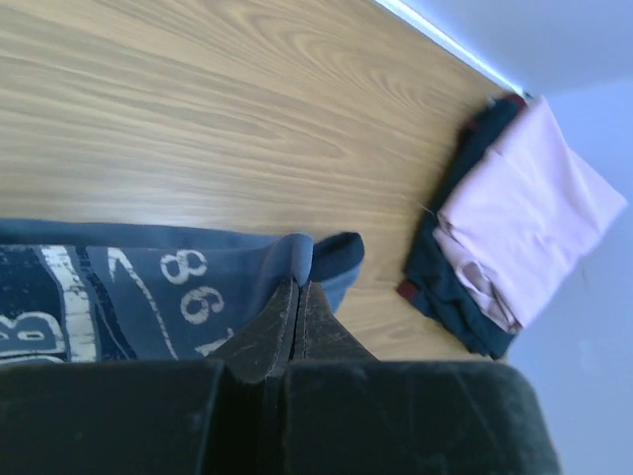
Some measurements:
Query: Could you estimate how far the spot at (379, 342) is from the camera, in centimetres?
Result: around 37.9 centimetres
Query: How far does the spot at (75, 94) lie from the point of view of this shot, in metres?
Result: around 0.206 metres
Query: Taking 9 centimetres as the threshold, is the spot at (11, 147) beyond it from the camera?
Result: yes
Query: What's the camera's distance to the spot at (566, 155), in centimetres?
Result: around 41.4 centimetres
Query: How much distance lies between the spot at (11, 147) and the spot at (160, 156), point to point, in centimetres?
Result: around 7.1 centimetres
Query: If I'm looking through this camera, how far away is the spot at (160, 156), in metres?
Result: around 0.235 metres
